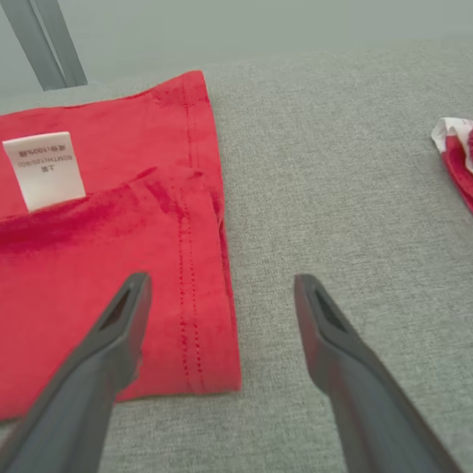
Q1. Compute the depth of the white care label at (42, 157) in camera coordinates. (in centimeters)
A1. about 15.3 cm

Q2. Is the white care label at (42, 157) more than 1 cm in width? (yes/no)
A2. yes

